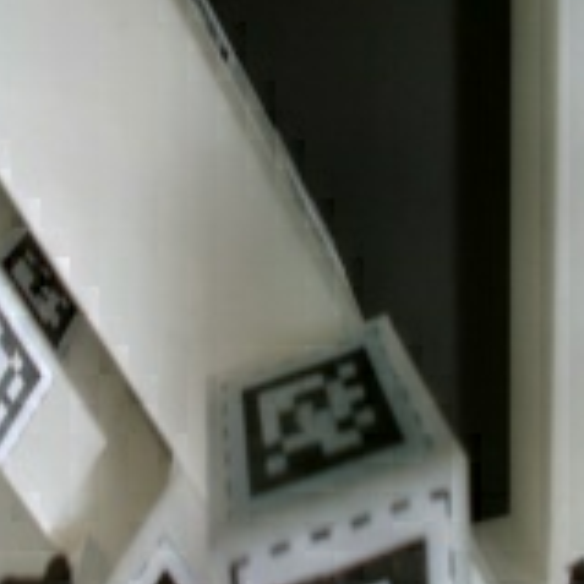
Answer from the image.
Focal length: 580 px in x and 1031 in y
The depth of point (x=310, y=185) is 19.4 centimeters.
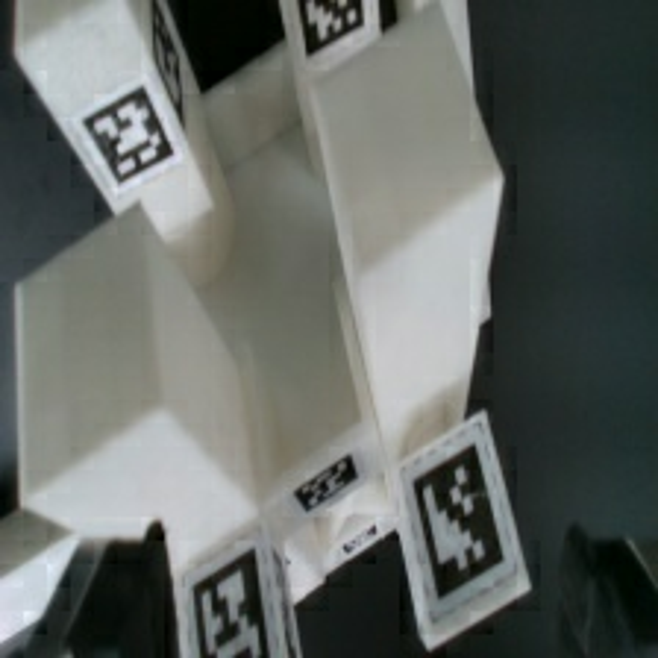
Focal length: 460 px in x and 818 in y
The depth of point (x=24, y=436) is 8.7 centimeters.
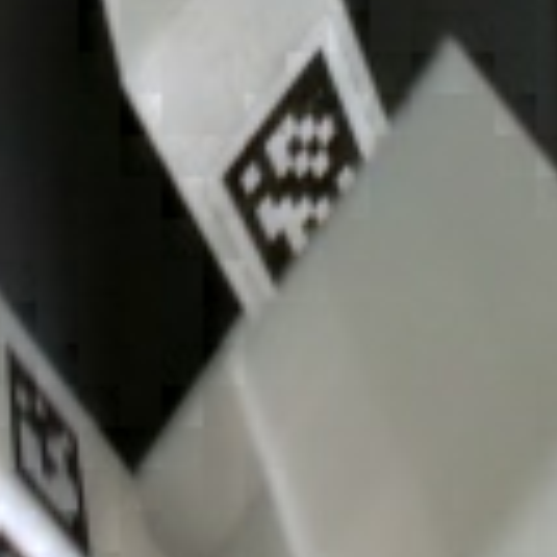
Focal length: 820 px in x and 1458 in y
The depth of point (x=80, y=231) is 18.4 centimeters.
